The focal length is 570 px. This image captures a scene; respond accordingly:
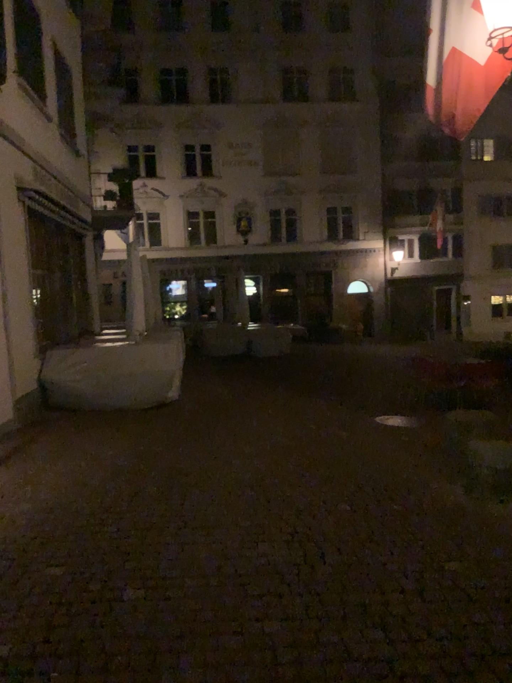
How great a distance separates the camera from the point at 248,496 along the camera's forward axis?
4383mm

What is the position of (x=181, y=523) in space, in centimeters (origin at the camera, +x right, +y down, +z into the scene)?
(-50, 127, 385)

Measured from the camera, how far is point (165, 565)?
323 cm

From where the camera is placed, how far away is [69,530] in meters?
3.73

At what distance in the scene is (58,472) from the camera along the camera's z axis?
497cm

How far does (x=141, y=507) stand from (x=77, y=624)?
1473 millimetres

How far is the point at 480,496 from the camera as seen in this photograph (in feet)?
13.9

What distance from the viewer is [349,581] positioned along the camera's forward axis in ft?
9.96

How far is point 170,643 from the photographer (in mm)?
2502

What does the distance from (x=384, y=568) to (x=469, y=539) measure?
28.3 inches

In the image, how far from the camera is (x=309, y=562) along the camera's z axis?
3258 millimetres

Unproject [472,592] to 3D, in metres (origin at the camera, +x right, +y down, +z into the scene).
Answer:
(1.10, 1.31, 2.89)

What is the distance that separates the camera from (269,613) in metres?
2.72

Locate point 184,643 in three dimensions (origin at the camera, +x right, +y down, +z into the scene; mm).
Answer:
(-310, 1352, 2500)
